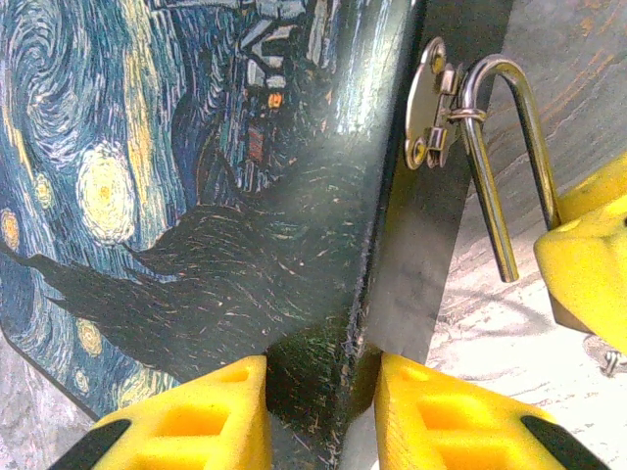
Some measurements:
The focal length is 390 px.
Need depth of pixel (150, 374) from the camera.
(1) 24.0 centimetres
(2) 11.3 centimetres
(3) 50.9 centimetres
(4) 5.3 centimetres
2
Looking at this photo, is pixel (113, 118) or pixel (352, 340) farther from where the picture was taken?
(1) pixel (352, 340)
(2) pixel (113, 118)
2
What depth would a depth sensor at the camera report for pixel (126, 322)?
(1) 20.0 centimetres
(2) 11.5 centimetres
2
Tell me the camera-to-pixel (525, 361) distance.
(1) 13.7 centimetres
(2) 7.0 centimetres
1
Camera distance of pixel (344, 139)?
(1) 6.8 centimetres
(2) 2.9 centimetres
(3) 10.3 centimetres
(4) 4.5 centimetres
1
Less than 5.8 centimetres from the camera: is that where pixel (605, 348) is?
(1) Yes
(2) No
2
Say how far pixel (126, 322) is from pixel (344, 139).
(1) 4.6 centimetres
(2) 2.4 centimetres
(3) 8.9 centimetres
3
